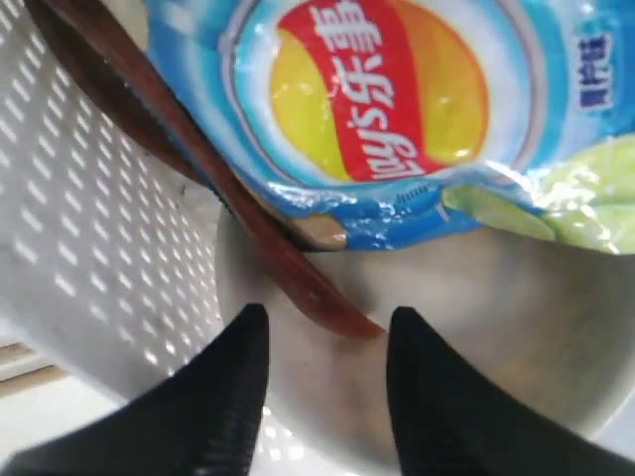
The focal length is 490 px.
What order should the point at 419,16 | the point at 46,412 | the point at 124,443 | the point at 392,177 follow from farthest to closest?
the point at 46,412 → the point at 392,177 → the point at 419,16 → the point at 124,443

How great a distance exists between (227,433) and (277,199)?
5.9 cm

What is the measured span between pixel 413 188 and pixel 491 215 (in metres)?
0.019

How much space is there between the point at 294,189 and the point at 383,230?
1.11 inches

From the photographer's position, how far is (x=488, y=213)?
11.3 centimetres

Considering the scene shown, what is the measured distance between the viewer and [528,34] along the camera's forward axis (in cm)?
7.8

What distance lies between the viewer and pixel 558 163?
9.0 centimetres

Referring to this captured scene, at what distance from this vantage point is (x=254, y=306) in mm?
113

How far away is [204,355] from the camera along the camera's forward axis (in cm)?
8.9

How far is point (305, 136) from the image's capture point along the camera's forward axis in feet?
0.326

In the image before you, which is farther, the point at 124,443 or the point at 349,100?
the point at 349,100

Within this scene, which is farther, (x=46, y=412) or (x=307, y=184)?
(x=46, y=412)

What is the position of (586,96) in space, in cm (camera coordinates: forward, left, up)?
(8.1, -4.5, 2.0)

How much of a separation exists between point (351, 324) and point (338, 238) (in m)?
0.043

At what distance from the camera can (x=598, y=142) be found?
0.086 m

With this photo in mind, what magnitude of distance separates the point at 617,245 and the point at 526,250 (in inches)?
2.65

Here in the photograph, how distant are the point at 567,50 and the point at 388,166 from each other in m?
0.037

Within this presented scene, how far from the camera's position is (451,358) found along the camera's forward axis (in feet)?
0.298

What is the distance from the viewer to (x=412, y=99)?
0.089 meters

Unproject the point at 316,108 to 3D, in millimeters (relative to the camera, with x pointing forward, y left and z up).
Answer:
(95, 0, 22)

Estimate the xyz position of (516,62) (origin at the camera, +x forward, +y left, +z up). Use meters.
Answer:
(0.081, -0.033, 0.026)

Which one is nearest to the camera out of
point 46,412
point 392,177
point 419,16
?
point 419,16

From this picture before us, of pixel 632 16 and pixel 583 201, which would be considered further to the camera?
pixel 583 201
